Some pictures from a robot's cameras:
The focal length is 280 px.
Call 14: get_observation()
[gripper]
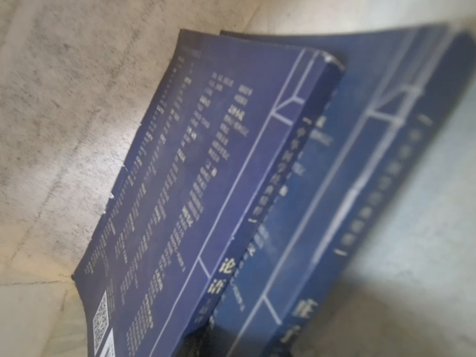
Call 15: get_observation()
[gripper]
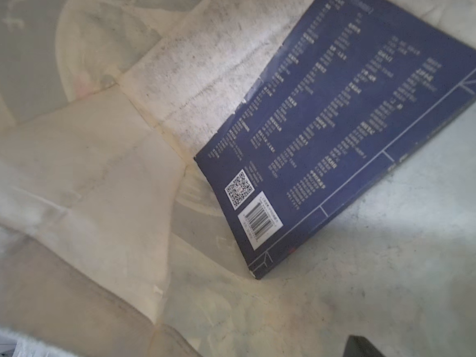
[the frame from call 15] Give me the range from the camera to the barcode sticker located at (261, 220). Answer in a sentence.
The scene depth at the barcode sticker located at (261, 220) is 19.6 cm.
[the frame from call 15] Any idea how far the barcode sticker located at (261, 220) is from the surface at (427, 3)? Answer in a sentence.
The surface at (427, 3) lies at a distance from the barcode sticker located at (261, 220) of about 15.2 cm.
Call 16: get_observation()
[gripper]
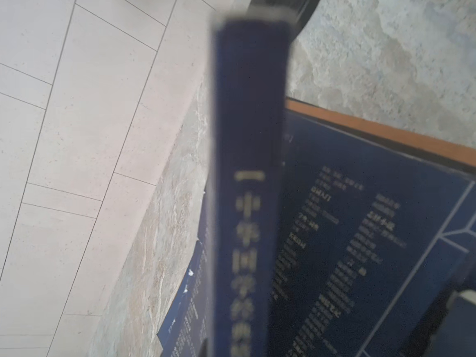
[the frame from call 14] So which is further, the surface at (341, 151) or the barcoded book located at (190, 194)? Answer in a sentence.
In terms of distance to the camera, between the surface at (341, 151) and the barcoded book located at (190, 194) the larger belongs to the barcoded book located at (190, 194).
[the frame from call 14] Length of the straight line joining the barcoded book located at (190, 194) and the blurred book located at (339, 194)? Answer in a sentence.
The direct distance between the barcoded book located at (190, 194) and the blurred book located at (339, 194) works out to 5.8 cm.
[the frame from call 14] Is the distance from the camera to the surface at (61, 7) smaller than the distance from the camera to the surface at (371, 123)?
No.
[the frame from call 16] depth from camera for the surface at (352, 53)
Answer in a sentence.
From the lens, the surface at (352, 53) is about 22.4 cm away.
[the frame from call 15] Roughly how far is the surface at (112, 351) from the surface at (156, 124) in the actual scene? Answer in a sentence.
The segment joining the surface at (112, 351) and the surface at (156, 124) has a length of 17.7 cm.
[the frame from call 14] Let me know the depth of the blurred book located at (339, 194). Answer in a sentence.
The camera sees the blurred book located at (339, 194) at a depth of 7.0 cm.
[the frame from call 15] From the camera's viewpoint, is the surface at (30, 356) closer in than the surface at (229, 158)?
No.
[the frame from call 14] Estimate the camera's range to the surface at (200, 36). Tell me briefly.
The surface at (200, 36) sits 13.2 cm from the camera.
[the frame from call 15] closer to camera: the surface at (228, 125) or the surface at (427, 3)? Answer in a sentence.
Of the surface at (228, 125) and the surface at (427, 3), the shallower in depth is the surface at (427, 3).
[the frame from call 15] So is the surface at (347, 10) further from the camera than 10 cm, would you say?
Yes.
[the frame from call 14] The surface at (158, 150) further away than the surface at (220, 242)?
Yes.
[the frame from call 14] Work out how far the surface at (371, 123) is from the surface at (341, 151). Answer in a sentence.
The straight-line distance between the surface at (371, 123) and the surface at (341, 151) is 1.0 cm.
